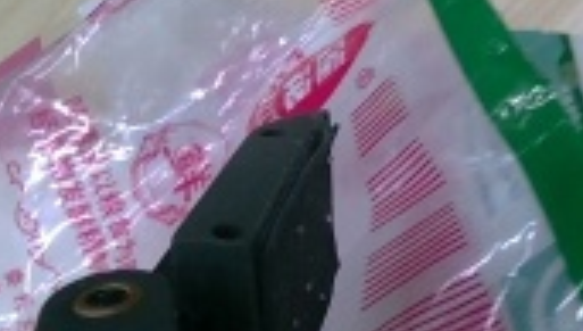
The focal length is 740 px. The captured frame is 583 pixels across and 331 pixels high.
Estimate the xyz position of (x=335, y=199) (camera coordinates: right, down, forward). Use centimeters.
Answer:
(0.7, 0.5, 11.2)

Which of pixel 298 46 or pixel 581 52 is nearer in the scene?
pixel 581 52

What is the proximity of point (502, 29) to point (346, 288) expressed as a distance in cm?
4.2

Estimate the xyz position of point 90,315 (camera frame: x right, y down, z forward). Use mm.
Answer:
(-18, 14, 74)

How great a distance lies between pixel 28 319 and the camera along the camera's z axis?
14.6 centimetres

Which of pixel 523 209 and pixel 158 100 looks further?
pixel 158 100

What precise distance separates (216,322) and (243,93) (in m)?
0.072

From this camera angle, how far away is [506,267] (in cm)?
8.7

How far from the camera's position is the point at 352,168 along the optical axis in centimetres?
11.4

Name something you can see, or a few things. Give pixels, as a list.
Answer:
- crinkled clear bag [397, 226]

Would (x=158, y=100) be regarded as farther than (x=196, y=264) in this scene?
Yes

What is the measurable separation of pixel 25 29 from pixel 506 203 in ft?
0.693

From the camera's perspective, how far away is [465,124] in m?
0.101

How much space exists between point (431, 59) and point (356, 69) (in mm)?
16

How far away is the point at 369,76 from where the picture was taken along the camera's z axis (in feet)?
0.388

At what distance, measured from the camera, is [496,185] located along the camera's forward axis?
0.094 metres

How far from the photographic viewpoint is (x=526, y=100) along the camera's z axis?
0.095 metres

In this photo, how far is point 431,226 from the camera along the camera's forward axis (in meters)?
0.098
